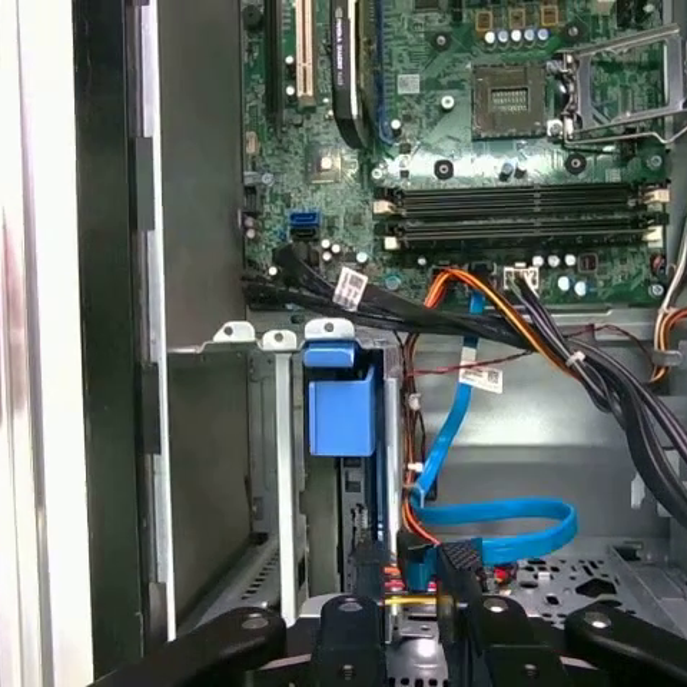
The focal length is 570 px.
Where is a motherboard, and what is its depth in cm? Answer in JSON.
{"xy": [422, 139], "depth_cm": 33.3}
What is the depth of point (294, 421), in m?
0.211
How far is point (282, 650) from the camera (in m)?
0.106
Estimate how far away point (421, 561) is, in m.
0.158
